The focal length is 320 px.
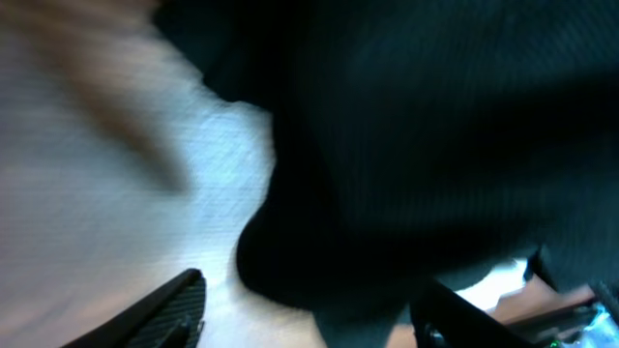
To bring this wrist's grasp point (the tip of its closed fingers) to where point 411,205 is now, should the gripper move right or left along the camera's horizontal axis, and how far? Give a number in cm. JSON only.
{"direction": "right", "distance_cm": 4.1}

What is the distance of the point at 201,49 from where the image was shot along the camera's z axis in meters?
0.074

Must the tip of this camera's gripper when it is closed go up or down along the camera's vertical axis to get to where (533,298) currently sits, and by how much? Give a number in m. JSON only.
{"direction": "down", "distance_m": 0.116}

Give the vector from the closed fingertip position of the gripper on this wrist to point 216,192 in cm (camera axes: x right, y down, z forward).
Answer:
(-3.1, -2.8, 1.0)

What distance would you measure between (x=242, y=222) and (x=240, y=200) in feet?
0.039

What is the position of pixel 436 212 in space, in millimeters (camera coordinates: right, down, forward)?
(51, 15, 128)

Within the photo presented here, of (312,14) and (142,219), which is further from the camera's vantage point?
(142,219)

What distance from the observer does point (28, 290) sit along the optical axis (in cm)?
10.6

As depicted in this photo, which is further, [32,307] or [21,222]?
[32,307]

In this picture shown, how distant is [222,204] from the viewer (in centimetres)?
10.9

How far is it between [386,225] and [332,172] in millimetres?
36

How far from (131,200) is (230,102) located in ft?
0.146

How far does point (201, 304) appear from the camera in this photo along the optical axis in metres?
0.095

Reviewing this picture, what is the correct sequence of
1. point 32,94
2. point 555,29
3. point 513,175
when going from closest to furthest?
1. point 32,94
2. point 555,29
3. point 513,175

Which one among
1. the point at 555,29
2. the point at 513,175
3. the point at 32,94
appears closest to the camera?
the point at 32,94

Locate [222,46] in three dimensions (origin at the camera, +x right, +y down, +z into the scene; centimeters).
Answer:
(-2.1, -3.1, 7.6)

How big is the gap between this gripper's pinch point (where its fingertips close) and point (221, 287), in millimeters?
64

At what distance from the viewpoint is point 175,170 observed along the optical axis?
94 millimetres

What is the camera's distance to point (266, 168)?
106 millimetres

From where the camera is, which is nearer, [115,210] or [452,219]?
[115,210]

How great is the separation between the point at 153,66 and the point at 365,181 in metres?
0.077

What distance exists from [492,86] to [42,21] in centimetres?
12.1

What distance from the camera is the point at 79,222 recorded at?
9.5cm

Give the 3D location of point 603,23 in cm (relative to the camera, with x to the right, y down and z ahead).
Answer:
(8.8, -4.5, 9.3)

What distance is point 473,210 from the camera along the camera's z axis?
0.128 metres

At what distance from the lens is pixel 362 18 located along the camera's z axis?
0.082m
